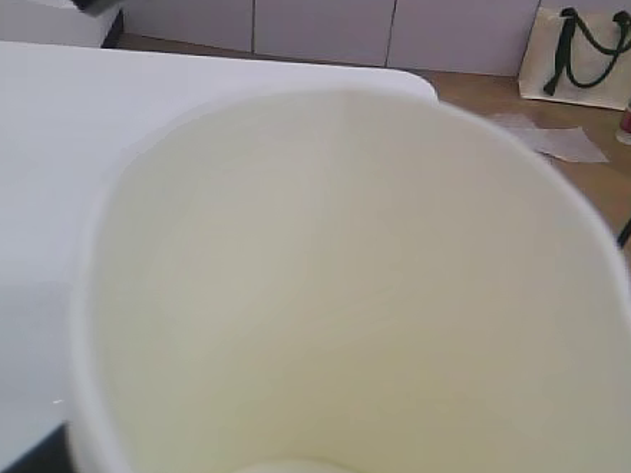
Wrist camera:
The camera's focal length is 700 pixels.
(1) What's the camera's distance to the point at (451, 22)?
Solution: 205.0 cm
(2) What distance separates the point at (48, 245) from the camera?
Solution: 31.4 cm
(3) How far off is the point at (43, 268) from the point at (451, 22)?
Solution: 192.7 cm
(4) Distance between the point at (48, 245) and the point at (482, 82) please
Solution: 204.8 cm
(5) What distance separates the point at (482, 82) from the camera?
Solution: 220.0 cm
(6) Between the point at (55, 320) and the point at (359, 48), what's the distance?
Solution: 191.0 cm
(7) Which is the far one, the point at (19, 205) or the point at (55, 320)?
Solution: The point at (19, 205)
